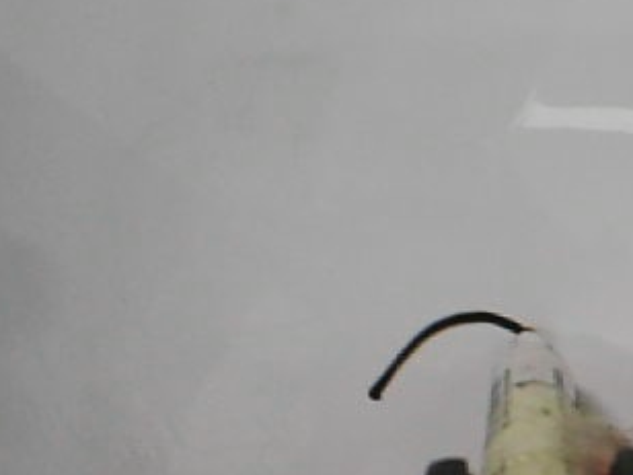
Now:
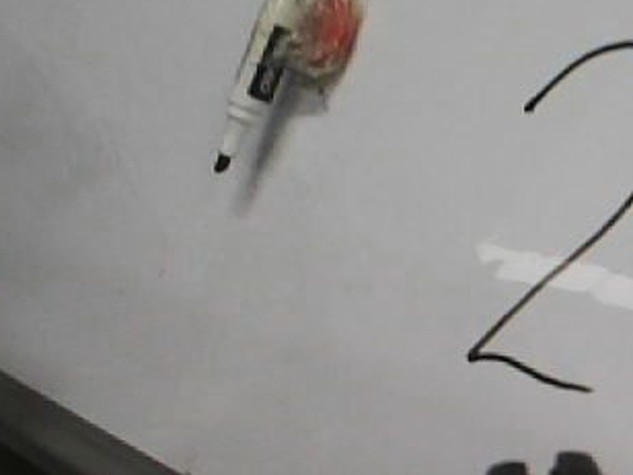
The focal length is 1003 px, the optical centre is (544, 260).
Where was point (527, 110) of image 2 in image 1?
[373, 397]
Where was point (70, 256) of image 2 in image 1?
out of view
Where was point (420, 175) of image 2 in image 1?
[259, 465]
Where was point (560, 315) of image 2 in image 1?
out of view
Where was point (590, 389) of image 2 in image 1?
out of view
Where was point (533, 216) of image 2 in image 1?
out of view
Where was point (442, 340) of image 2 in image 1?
out of view
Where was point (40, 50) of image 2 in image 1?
out of view
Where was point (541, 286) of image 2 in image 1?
out of view
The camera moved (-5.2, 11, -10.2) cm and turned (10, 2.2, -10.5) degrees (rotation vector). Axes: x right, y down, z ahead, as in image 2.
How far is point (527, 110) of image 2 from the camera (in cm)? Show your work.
Same point in image 1: (373, 397)
Lens distortion: small
Corrected for the turn = (373, 397) rotated by (-10, -2.2, 10.5) degrees = (286, 543)
Shift in y = 543 − 110 = 433 px
Pixels from centre = 543 − 260 = 283 px
Depth = (focal length × move down − pixels from centre × move ahead) ÷ shift = (1003 × 11 − 283 × (-10.2)) ÷ 433 = (11033 − (-2886.6)) ÷ 433 = 13919.6 ÷ 433 = 32.1 cm
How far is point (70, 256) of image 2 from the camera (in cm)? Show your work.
Same point in image 1: out of view, so can't triangulate
Estimated depth ≈ 45.4 cm
